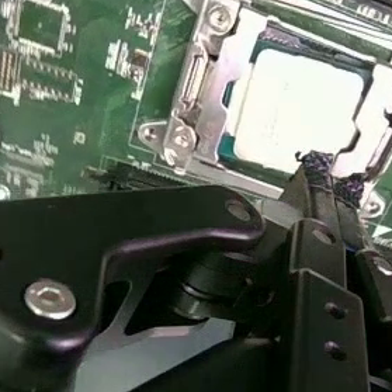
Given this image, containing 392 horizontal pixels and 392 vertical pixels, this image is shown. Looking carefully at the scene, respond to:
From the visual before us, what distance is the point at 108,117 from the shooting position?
21.9 cm

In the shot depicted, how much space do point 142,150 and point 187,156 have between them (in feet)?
0.06

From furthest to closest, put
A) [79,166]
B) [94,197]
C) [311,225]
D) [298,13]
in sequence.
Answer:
1. [79,166]
2. [298,13]
3. [311,225]
4. [94,197]

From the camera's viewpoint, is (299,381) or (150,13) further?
(150,13)

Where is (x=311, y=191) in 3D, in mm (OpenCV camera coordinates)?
(30, -1, 142)

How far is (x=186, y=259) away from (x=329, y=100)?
0.364 feet

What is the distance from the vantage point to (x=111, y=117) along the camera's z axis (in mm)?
219

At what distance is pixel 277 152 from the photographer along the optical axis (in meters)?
0.21

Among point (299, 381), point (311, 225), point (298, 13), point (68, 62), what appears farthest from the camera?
point (68, 62)

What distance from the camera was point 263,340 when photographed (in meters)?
0.09

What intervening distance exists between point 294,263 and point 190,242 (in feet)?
0.07

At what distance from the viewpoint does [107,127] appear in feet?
0.72

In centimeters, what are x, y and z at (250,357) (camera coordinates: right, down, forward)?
(0.8, 2.4, 8.2)

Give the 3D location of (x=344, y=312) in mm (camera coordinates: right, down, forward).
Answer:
(25, 19, 89)

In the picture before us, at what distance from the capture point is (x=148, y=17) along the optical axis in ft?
0.65

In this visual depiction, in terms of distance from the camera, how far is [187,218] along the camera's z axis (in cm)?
10.3

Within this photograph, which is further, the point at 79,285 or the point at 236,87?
the point at 236,87

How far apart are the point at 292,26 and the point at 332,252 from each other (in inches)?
4.10

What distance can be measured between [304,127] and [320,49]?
2.7 cm

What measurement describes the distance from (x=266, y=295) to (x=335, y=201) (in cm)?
4.3

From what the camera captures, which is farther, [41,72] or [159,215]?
[41,72]

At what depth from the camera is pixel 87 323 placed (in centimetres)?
7.3

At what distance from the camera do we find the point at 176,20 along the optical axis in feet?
0.65
